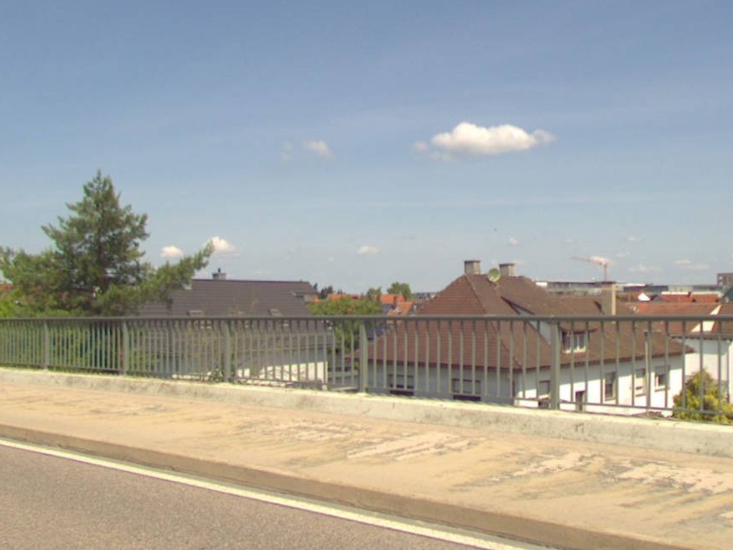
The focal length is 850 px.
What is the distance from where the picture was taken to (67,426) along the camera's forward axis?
9609 mm

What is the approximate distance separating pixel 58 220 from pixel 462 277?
22774 millimetres

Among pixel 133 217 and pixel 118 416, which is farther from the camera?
pixel 133 217

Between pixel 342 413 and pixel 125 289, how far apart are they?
543 inches

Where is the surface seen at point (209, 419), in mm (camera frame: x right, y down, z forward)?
(-1776, 1601, 9554)

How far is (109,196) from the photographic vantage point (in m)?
20.0

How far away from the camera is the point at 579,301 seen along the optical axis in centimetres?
4594

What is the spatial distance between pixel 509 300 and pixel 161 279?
2142 centimetres

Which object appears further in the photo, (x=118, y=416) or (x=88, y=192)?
(x=88, y=192)

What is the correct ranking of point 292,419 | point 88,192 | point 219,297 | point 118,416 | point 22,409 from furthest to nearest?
point 219,297
point 88,192
point 22,409
point 118,416
point 292,419

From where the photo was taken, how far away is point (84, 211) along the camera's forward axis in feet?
66.3

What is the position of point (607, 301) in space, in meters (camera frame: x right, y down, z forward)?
(13.03, 1.38, 45.62)

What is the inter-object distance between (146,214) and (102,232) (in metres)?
1.12

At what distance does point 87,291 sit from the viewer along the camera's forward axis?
70.2ft

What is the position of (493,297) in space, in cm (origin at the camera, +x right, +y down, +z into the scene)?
(594, 105, 3943)

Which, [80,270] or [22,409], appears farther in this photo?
[80,270]

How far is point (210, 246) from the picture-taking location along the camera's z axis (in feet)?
75.3

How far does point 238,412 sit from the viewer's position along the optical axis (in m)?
10.4

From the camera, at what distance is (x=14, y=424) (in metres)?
9.91

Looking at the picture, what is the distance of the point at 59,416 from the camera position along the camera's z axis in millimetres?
10376

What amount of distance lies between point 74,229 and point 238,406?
11.3m

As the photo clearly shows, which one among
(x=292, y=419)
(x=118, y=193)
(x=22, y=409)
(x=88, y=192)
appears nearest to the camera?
(x=292, y=419)

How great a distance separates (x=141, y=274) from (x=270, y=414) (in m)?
13.1
